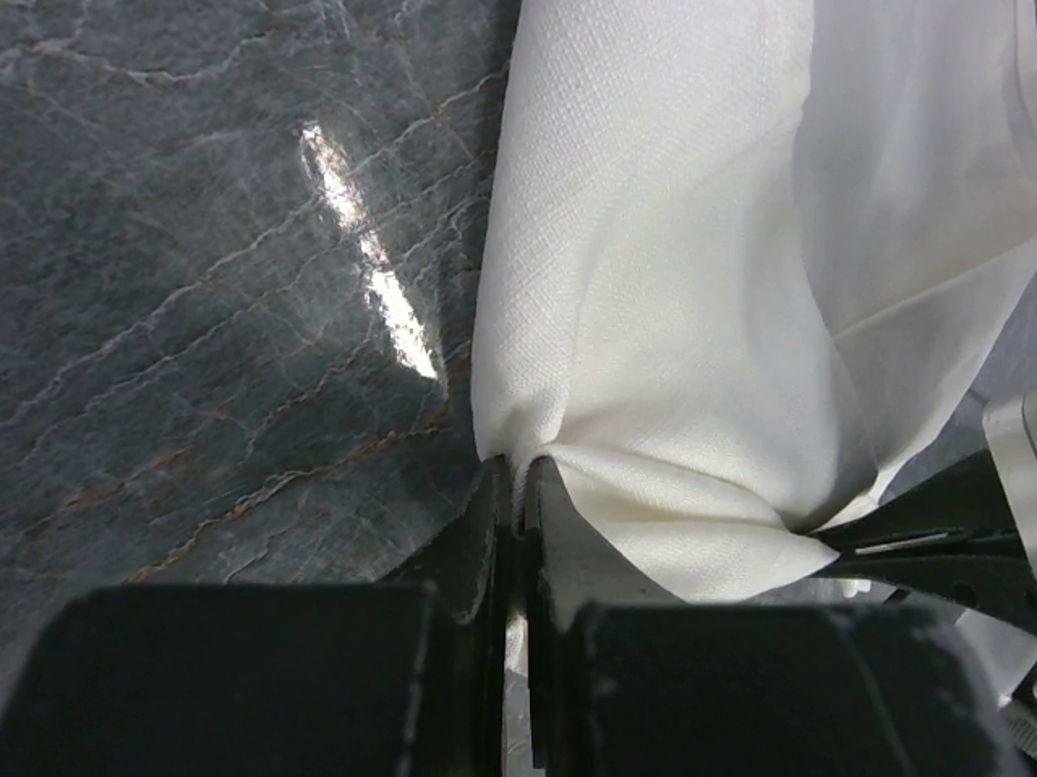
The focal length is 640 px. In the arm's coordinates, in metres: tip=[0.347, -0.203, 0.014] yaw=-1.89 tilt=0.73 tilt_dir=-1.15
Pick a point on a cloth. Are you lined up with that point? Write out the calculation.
Cloth: pixel (762, 258)
Spot straight below the gripper: (505, 458)
Offset right in the image ≈ 0.079 m
Offset up in the image ≈ 0.041 m
Image right, in the arm's axes = (cos(yaw), sin(yaw)) = (cos(-1.89), sin(-1.89)) = (-0.314, -0.949)
Image up, in the arm's axes = (-sin(yaw), cos(yaw)) = (0.949, -0.314)
Move = offset right × image right + offset up × image up = 0.079 × (-0.314, -0.949) + 0.041 × (0.949, -0.314) = (0.014, -0.088) m
New position = tip + move = (0.347, -0.203) + (0.014, -0.088) = (0.361, -0.291) m
Length of the move = √(0.014² + (-0.088)²) = 0.089 m
Lined up (within 0.02 m)? 0.089 ≥ 0.02, so no
